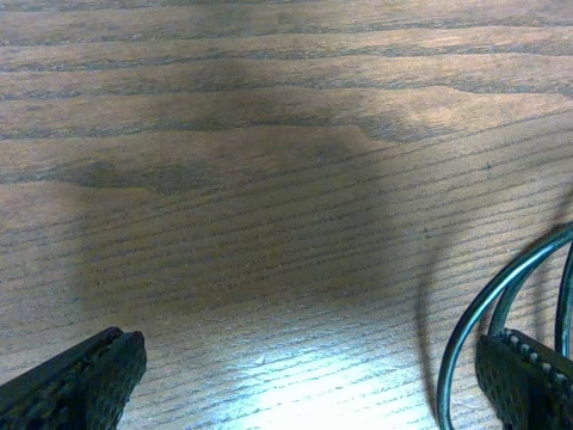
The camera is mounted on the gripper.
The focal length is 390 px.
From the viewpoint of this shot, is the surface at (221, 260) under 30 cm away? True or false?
true
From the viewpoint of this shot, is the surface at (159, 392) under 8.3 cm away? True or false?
false
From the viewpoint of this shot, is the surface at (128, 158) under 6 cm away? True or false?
false
